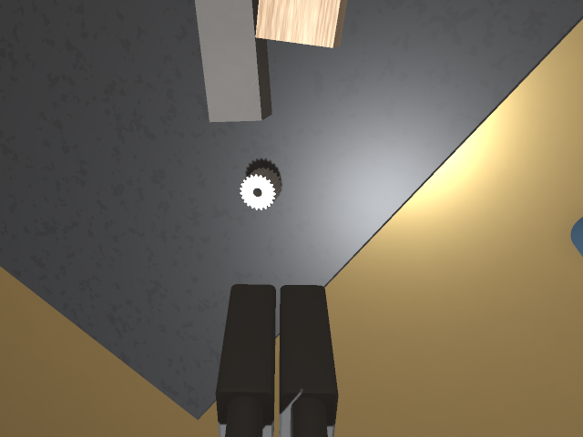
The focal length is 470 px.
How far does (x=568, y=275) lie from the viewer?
3.362 feet

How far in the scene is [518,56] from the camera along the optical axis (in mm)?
329

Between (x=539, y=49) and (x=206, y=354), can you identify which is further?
(x=206, y=354)

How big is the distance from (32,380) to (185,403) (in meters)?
1.344

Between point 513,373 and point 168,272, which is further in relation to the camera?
point 513,373

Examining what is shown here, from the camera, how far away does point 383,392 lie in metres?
1.248

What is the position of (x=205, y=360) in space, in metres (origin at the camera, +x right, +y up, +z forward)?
(-0.091, -0.149, 0.497)

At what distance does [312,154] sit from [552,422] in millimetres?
1122

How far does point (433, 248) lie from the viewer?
3.520 feet

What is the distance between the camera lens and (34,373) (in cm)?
156.5

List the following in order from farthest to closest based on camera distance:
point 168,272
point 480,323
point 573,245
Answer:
point 480,323 → point 573,245 → point 168,272

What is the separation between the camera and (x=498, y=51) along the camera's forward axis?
0.330 meters

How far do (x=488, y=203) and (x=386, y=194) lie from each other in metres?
0.707

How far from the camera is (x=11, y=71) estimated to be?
426mm

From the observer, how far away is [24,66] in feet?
1.380

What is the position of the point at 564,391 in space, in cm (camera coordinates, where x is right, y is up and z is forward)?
(62.9, -39.8, 112.5)

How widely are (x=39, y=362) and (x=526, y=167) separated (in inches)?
60.49
